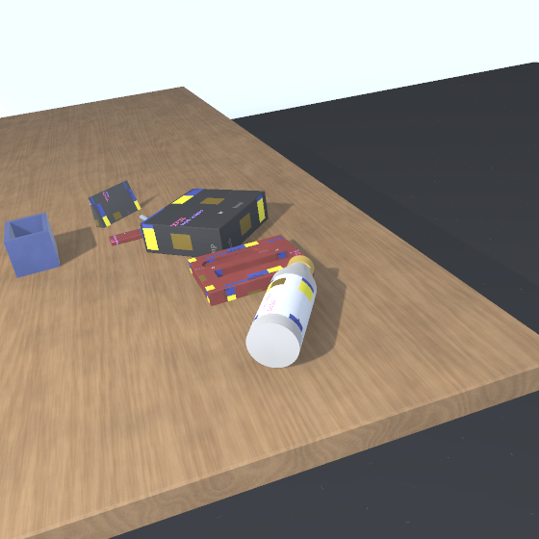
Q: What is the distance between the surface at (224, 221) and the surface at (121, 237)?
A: ~7.4 in
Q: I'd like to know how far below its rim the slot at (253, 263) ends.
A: ~0.3 in
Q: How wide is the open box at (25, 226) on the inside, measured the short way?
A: ~1.7 in
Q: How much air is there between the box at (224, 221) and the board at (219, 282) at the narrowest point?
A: ~0.2 in
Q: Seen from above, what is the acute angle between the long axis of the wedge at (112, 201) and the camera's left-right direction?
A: ~58°
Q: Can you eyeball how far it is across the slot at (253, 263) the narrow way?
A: ~0.8 in
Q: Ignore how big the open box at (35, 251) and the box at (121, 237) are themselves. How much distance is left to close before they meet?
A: ~3.0 in
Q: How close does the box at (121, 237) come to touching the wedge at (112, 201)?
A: ~2.3 in
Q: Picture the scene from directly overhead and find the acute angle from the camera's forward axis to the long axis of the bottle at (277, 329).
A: ~16°
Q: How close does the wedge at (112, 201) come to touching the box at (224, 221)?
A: ~4.7 in
